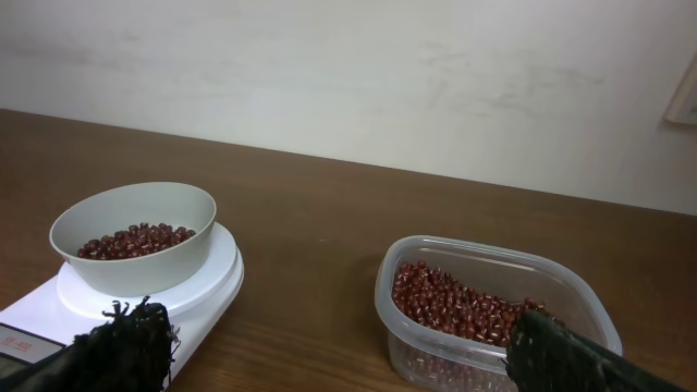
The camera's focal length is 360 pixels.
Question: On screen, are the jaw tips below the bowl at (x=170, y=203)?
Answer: Yes.

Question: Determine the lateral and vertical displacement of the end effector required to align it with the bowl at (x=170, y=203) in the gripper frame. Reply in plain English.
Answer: The in-plane displacement from the gripper axis to the bowl at (x=170, y=203) amounts to 6.8 in left and 3.1 in down.

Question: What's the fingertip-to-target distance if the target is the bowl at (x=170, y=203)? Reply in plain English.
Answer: It's 11.9 in.

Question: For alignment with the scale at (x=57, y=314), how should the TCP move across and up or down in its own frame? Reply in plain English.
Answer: The gripper should go 8.9 in left and 5.0 in down.

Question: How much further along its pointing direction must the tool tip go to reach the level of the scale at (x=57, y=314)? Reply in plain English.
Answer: Roughly 5.4 in.

